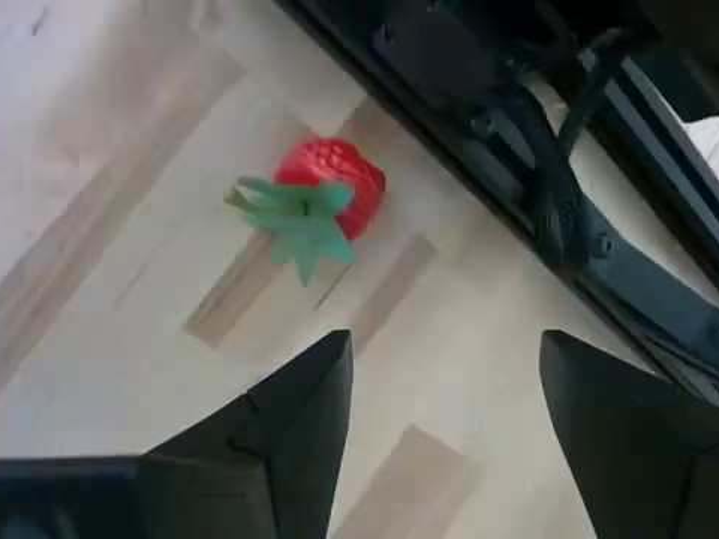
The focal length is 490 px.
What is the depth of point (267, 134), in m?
0.154
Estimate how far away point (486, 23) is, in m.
0.099
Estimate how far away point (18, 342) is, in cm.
13.3
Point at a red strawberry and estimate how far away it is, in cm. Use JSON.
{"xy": [322, 159], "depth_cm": 15.2}
